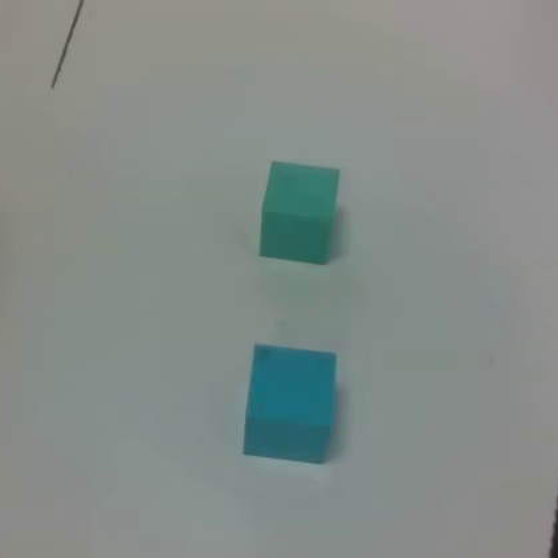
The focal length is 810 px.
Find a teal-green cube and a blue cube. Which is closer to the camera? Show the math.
Teal-green cube: pixel (298, 208), depth: about 46.5 cm
Blue cube: pixel (290, 423), depth: about 38.1 cm
Compare the depths: 38.1 < 46.5
Answer: blue cube
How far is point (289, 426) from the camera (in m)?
0.382
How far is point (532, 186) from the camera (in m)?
0.542
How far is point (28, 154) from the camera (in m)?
0.543
